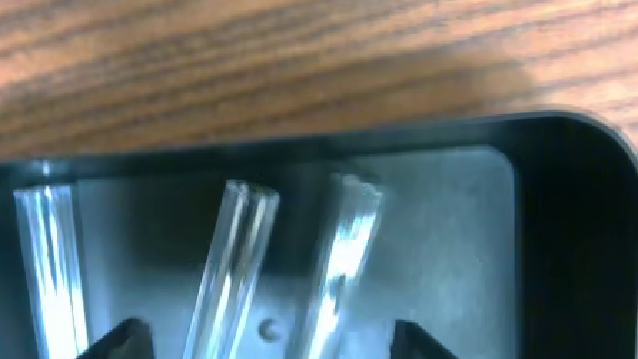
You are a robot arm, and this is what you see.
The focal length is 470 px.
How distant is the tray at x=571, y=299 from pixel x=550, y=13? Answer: Measured in 3D, the distance from pixel x=550, y=13 to the tray at x=571, y=299 is 8.6 cm.
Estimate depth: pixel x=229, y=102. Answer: The depth of pixel x=229, y=102 is 15.2 cm.
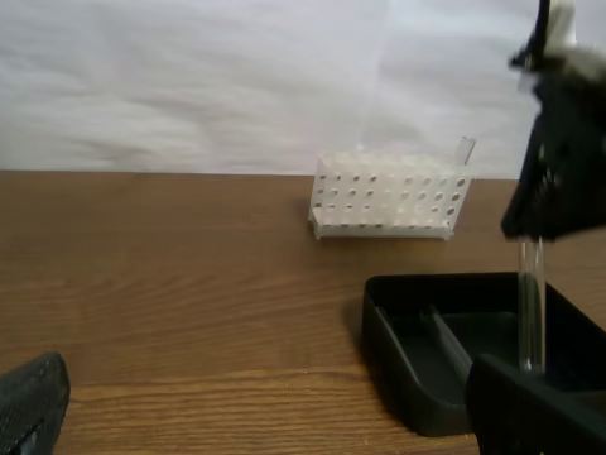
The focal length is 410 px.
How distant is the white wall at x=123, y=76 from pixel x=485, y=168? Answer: Measured in 3D, the distance from pixel x=485, y=168 to the white wall at x=123, y=76 is 60.7 cm.
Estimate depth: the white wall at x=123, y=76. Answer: The depth of the white wall at x=123, y=76 is 53.2 cm.
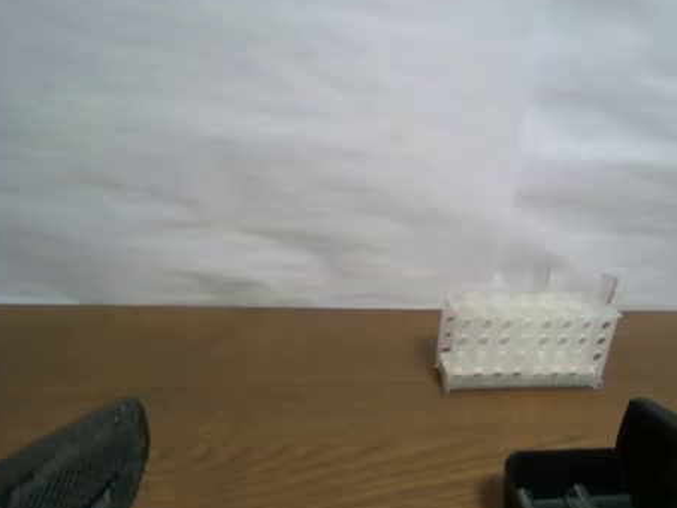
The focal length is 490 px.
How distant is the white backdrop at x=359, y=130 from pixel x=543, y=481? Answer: Measured in 3D, the distance from pixel x=543, y=481 to the white backdrop at x=359, y=130 is 42.2 cm.
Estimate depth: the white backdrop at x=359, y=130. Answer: The depth of the white backdrop at x=359, y=130 is 59.1 cm.
